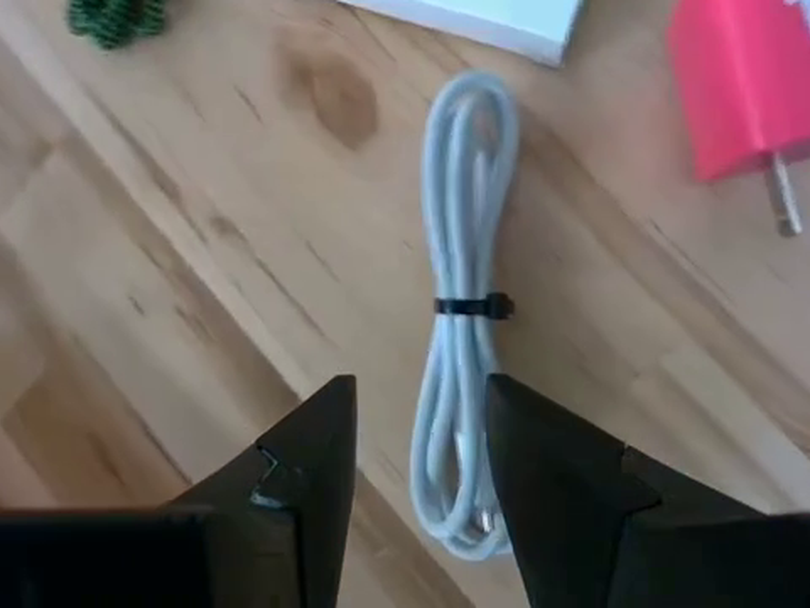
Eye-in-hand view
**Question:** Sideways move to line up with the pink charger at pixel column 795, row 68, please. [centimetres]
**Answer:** right: 6.5

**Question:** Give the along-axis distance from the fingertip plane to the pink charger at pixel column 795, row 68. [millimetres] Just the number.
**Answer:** 11

